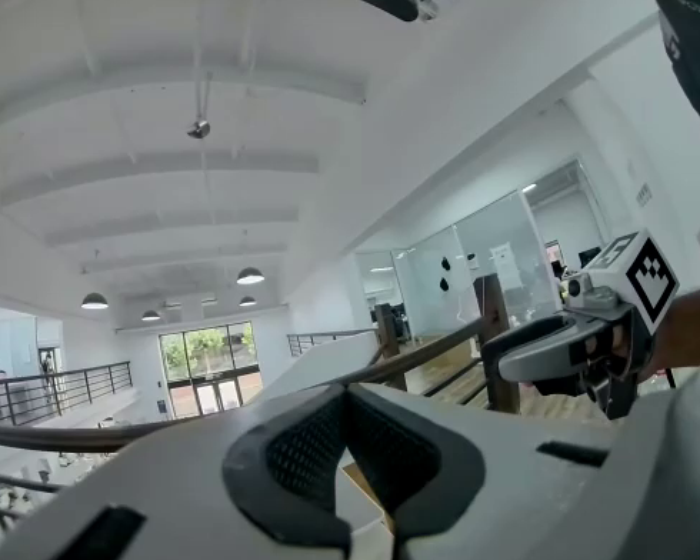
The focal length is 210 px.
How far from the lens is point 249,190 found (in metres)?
3.65

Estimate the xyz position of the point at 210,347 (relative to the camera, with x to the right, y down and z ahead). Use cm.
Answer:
(-459.2, 226.7, 618.5)

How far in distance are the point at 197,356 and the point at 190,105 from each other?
7052 mm

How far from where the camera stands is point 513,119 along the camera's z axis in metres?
1.07

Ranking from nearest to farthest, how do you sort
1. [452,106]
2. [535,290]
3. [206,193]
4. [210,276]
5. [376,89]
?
1. [452,106]
2. [376,89]
3. [535,290]
4. [206,193]
5. [210,276]

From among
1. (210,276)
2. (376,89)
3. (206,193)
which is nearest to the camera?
(376,89)

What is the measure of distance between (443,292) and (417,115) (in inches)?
132.12

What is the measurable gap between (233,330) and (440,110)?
762.3cm

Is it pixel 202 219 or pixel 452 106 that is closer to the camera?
pixel 452 106

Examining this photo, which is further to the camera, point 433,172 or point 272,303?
point 272,303

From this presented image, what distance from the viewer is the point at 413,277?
4.79 m

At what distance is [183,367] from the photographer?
19.134ft

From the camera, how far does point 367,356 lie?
2.64 m

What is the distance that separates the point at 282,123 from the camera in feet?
8.13

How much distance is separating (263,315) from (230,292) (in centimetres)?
132.1

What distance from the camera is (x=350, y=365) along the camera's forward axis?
2.48 m

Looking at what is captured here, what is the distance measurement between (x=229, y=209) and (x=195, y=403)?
22.914 feet

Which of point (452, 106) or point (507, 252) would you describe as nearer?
point (452, 106)

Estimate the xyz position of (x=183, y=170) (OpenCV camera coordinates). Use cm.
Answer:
(-247.4, -164.6, 251.1)

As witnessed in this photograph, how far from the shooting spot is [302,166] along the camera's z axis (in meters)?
3.38

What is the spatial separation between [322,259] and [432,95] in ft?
10.04

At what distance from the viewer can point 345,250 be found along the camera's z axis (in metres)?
3.34

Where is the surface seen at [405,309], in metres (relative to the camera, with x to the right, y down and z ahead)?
(1.184, 0.630, 4.547)
